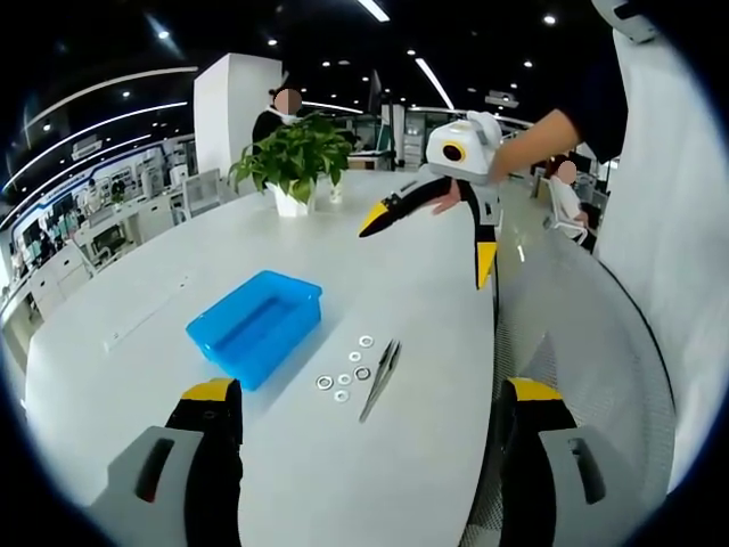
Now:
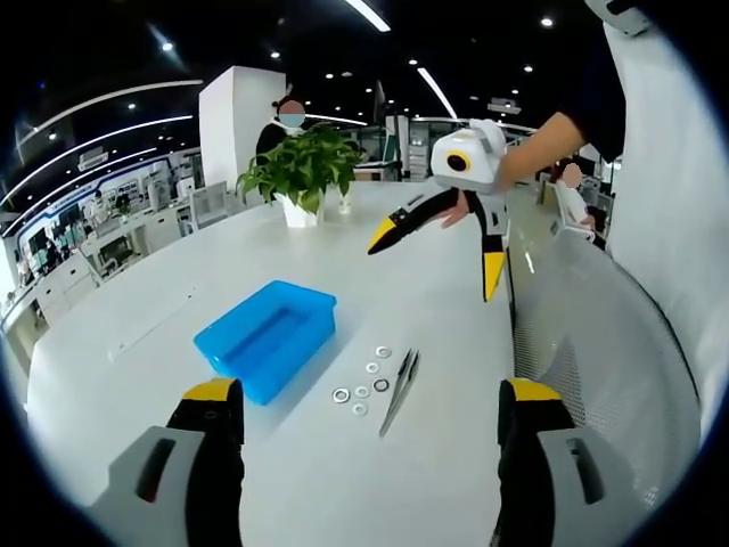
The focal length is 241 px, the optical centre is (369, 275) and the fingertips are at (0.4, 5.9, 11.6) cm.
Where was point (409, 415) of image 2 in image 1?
[389, 403]
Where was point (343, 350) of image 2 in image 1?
[328, 338]
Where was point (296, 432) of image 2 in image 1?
[282, 417]
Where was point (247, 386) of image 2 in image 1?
[238, 374]
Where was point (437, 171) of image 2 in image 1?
[432, 160]
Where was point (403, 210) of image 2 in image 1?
[396, 195]
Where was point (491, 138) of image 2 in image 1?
[487, 130]
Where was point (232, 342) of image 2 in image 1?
[223, 330]
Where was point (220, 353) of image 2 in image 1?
[211, 341]
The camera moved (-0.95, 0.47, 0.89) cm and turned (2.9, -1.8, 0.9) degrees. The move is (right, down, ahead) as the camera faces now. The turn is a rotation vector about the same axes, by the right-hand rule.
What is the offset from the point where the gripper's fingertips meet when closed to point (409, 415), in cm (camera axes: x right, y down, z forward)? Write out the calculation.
Same point in image 1: (389, 403)
Lens distortion: too large to triangulate
Estimated depth ≈ 21.1 cm
Right of the camera ≈ 4.1 cm
Down from the camera ≈ 14.1 cm
From the fingertips = (right, down, depth) − fingertips = (4.1, 14.1, 21.1) − (0.4, 5.9, 11.6) = (3.7, 8.2, 9.5) cm
Between the fingers? no
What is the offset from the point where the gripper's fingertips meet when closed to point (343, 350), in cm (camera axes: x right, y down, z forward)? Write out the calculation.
Same point in image 1: (328, 338)
Lens distortion: small
Without the rotation = (328, 338) rotated by (-2.9, 1.8, -0.9) degrees = (336, 351)
Disparity in x = 336 − 343 = -7 px, too small to triangulate
Estimated depth ≈ 30.0 cm
Right of the camera ≈ -3.3 cm
Down from the camera ≈ 9.7 cm
From the fingertips = (right, down, depth) − fingertips = (-3.3, 9.7, 30.0) − (0.4, 5.9, 11.6) = (-3.7, 3.8, 18.4) cm
Between the fingers? no
